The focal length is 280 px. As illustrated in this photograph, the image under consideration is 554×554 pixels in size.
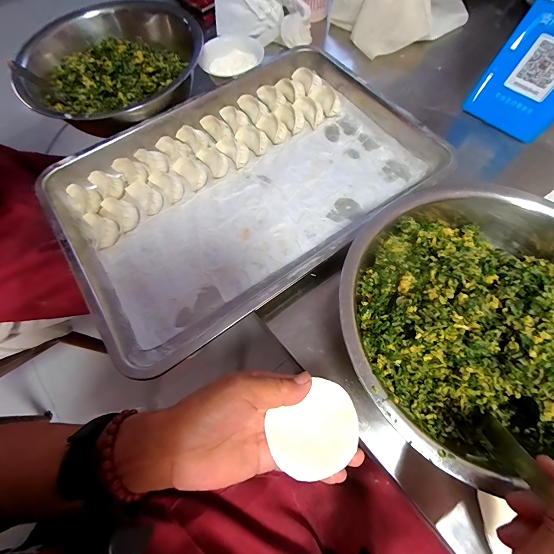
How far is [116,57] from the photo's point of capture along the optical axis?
426 millimetres

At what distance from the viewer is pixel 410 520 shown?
356 millimetres

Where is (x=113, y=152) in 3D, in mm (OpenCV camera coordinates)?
(-241, -183, 419)

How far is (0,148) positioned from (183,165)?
18.34 inches

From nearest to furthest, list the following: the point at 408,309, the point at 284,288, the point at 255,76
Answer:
the point at 408,309 < the point at 284,288 < the point at 255,76

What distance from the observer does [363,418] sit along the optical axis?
0.988 ft

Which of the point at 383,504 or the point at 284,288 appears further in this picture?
the point at 383,504

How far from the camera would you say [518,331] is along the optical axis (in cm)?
23.6

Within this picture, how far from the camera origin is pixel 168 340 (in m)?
0.343

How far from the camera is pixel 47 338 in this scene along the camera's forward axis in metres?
0.525

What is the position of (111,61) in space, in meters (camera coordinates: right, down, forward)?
(-0.249, -0.324, 0.426)

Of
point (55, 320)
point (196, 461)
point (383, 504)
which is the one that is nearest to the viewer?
point (196, 461)

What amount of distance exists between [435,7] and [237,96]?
44.5 centimetres

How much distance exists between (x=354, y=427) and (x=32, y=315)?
0.531 m

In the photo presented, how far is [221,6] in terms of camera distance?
0.537 metres

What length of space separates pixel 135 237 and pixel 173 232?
2.13 inches

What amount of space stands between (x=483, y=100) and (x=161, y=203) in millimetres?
516

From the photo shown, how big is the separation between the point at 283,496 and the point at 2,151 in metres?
0.801

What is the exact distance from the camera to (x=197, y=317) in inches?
14.01

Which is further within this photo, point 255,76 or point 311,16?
point 311,16

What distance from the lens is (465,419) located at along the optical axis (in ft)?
0.893

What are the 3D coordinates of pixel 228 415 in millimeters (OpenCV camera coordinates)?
(-35, 100, 206)
